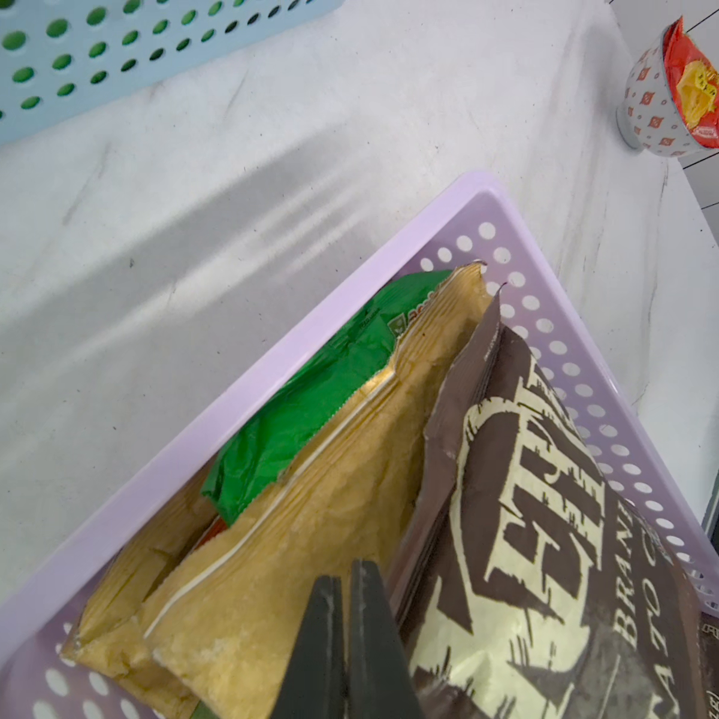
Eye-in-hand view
Figure out the three-component gripper-frame offset to the lilac basket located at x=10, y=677. (in centimetres) Reply in plain English.
Answer: About 7.7 cm to the left, 2.1 cm down and 0.7 cm back.
Is the green bag located at x=265, y=445 positioned to the left or right of the gripper in this frame? Reply in plain English.
Answer: Left, that's it.
Does the TCP fall short of the green bag located at x=265, y=445 after 8 cm along its heading?
Answer: nope
